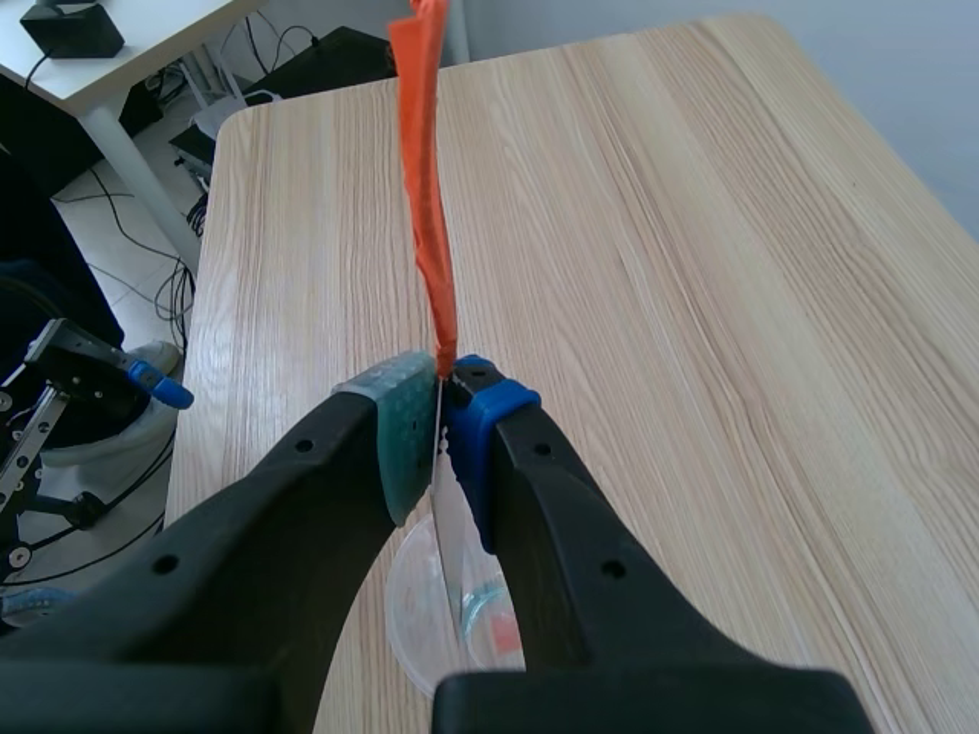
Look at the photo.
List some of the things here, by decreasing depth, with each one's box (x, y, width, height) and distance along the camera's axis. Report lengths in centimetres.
1. white table: [0, 0, 263, 272], 73.6 cm
2. black box: [20, 3, 104, 55], 69.3 cm
3. clear plastic cup: [385, 515, 140, 182], 26.1 cm

